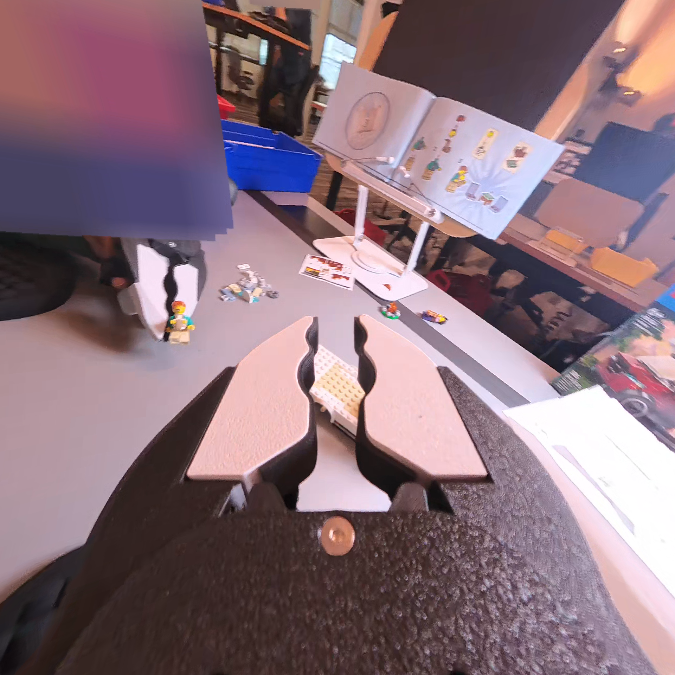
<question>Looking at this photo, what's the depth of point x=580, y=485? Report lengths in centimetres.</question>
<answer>Around 27.1 cm.</answer>
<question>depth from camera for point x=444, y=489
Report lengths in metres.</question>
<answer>Around 0.061 m.</answer>
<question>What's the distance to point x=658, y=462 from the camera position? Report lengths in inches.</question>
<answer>Around 12.3 in.</answer>
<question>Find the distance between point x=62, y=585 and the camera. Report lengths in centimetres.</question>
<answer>Around 15.3 cm.</answer>
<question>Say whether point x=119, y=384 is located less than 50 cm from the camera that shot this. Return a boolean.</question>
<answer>True</answer>
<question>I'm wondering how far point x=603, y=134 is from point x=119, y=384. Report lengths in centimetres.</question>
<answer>Around 178.2 cm.</answer>
